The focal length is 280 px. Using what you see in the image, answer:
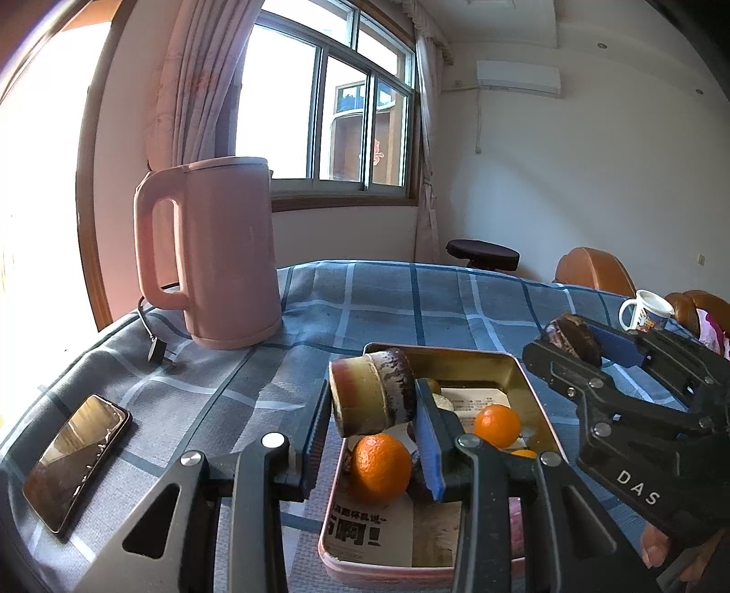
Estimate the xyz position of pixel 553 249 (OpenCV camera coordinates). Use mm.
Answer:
(1681, -591, 2088)

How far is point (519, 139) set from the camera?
74.27 inches

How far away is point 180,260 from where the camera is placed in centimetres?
27.2

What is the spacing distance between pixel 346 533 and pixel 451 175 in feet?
9.22

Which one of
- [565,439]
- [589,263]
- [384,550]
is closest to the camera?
[384,550]

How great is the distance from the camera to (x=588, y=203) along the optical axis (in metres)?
1.75

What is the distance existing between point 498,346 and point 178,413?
372mm

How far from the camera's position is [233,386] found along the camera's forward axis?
0.25 m

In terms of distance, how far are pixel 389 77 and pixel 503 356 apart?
2.23 metres

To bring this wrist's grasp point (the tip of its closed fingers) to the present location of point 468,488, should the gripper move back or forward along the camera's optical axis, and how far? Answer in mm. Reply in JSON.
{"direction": "back", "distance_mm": 68}

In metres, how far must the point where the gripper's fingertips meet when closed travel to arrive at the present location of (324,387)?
0.03

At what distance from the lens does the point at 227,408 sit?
22.0cm

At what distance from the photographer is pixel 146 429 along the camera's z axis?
178 mm

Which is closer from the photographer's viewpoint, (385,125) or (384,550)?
(384,550)

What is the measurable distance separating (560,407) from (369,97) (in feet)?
6.73

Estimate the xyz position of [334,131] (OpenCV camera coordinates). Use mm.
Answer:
(-201, -1119, 1442)

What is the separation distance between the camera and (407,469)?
0.475 feet

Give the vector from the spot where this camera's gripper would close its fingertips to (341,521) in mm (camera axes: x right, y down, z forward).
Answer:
(-16, 90, 6)

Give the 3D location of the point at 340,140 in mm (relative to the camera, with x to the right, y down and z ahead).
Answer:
(-172, -1093, 1514)

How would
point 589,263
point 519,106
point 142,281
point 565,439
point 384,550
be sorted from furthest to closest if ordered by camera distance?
point 519,106, point 589,263, point 142,281, point 565,439, point 384,550

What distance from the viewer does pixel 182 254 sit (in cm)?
26.7

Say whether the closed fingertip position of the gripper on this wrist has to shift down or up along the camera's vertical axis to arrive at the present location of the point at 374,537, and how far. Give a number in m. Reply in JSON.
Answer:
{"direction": "down", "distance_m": 0.100}

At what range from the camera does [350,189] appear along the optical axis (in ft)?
5.55

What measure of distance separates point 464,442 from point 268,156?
4.644ft

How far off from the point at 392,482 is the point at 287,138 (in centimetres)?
149.3

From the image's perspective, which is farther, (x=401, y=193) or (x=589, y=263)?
(x=401, y=193)

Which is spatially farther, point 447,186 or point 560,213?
point 447,186
